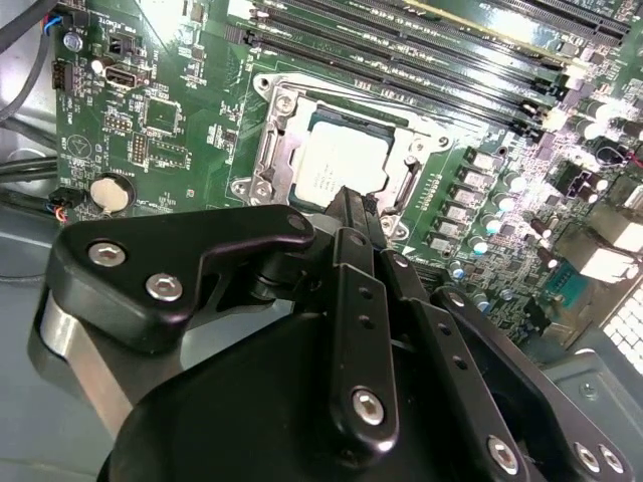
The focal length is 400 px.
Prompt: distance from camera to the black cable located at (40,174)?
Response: 8.7 in

